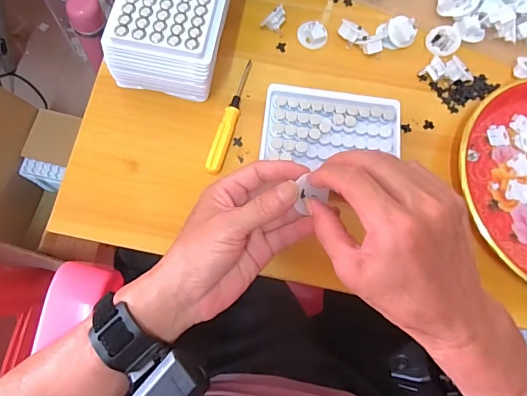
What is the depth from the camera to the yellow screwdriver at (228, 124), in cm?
42.0
